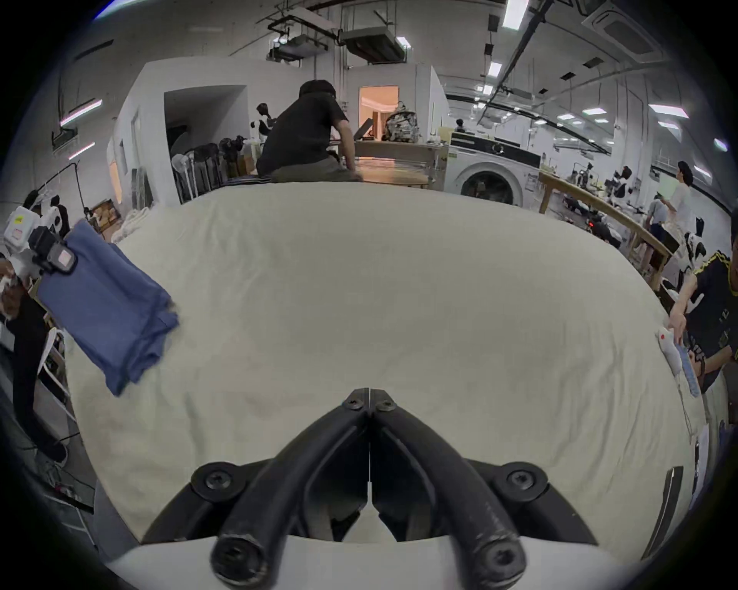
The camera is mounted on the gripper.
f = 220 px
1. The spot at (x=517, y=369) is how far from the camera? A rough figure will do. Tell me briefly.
Measured from the camera, the spot at (x=517, y=369) is 8in away.
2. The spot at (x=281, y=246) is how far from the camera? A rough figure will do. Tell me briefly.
Measured from the camera, the spot at (x=281, y=246) is 15in away.
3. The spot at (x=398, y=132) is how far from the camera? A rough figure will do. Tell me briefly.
Measured from the camera, the spot at (x=398, y=132) is 50in away.
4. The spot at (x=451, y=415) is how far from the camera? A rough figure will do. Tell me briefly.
Measured from the camera, the spot at (x=451, y=415) is 7in away.
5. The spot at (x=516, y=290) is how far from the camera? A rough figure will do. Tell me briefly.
Measured from the camera, the spot at (x=516, y=290) is 12in away.
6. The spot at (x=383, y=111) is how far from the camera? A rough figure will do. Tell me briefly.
Measured from the camera, the spot at (x=383, y=111) is 193in away.
